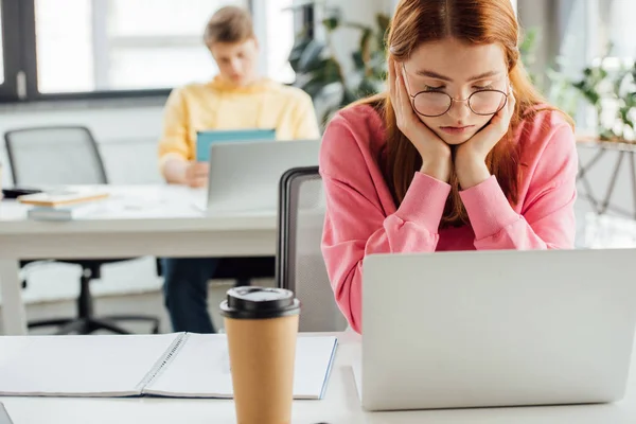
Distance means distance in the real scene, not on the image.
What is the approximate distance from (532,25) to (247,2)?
1462 mm

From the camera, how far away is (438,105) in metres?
1.24

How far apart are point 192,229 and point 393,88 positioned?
0.93 m

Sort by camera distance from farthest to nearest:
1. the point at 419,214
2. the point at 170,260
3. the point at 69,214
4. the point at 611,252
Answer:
the point at 170,260, the point at 69,214, the point at 419,214, the point at 611,252

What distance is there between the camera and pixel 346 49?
4332mm

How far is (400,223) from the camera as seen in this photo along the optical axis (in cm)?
122

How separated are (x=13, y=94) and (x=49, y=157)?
35.1 inches

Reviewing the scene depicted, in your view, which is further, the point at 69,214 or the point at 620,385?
the point at 69,214

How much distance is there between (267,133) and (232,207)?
252 mm

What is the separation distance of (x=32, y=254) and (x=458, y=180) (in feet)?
4.30

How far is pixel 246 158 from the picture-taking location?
2.02m

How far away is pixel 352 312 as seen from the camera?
1.25m

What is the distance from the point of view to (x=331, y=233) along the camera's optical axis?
1373 mm

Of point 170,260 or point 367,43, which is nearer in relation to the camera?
point 170,260

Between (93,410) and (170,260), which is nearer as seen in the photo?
(93,410)

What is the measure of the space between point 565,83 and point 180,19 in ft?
6.47

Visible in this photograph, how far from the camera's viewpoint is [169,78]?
426 centimetres

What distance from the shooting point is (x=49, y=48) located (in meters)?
4.06

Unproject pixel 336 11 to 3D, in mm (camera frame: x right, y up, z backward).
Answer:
(89, 969, -4109)

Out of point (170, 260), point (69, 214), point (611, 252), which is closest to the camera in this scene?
point (611, 252)

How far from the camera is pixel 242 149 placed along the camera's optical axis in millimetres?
2018

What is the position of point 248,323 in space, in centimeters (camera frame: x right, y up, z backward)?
(-6, -10, -78)

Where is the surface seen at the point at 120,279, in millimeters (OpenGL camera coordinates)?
(-967, -329, -4168)
